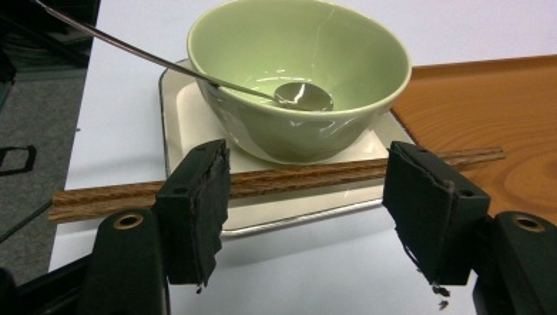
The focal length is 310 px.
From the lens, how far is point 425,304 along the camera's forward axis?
15.1 centimetres

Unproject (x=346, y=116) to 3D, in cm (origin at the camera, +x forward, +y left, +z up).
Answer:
(13.4, -3.0, 1.8)

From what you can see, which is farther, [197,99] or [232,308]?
[197,99]

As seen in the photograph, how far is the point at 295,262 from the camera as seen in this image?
15.9 cm

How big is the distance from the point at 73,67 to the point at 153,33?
1142 mm

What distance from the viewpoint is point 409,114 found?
0.239 meters

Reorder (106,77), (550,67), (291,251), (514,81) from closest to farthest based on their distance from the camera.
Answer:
1. (291,251)
2. (106,77)
3. (514,81)
4. (550,67)

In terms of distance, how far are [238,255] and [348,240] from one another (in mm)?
60

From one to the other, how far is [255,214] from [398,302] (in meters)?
0.084

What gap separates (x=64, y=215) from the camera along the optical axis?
0.137 m

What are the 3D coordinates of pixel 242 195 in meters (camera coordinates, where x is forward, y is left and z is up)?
(0.158, 0.018, -0.020)

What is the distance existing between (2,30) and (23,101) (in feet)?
0.881

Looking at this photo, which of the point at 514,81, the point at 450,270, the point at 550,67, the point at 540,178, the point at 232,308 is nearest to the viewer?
the point at 450,270

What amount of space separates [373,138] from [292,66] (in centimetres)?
7.9

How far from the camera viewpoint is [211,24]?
181mm

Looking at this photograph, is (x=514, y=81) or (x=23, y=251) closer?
(x=514, y=81)

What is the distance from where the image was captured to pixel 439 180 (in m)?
0.079

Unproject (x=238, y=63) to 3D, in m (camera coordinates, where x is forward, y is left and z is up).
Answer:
(0.207, 0.027, 0.063)

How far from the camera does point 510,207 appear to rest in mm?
190

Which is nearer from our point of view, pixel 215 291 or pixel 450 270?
pixel 450 270

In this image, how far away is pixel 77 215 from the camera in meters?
0.138

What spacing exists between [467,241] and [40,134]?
121.0 centimetres

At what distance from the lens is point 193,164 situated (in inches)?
3.40
